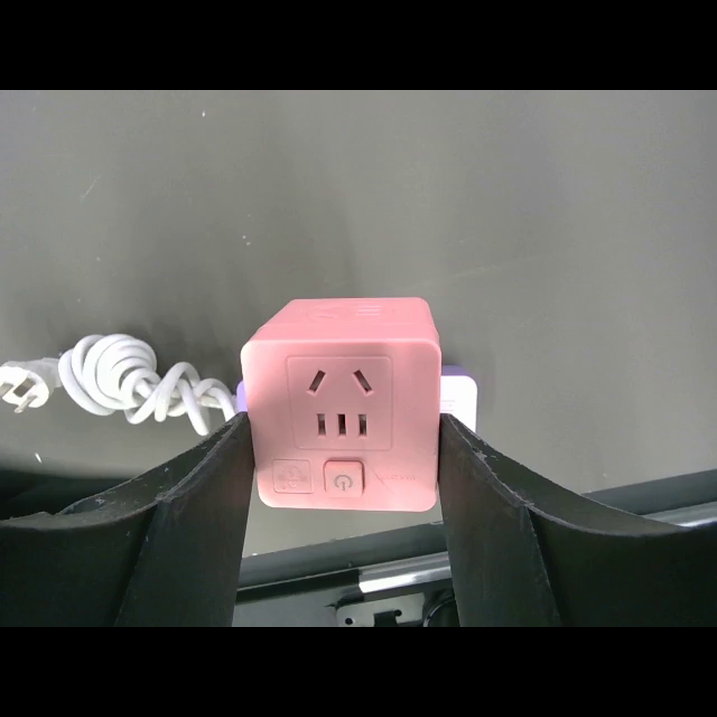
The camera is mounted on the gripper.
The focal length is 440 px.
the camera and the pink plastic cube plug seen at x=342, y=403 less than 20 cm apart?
Yes
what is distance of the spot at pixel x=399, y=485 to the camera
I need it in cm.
Approximately 14.0 cm
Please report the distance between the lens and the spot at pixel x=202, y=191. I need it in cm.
Approximately 30.4 cm
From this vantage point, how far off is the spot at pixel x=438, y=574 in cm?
Approximately 35.2 cm
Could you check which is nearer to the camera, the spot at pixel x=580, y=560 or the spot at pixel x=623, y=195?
The spot at pixel x=580, y=560
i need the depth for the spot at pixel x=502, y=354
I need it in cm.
Approximately 31.6 cm
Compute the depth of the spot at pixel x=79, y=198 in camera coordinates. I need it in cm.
Approximately 30.9 cm
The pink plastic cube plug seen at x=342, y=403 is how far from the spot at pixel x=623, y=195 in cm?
Approximately 27.4 cm
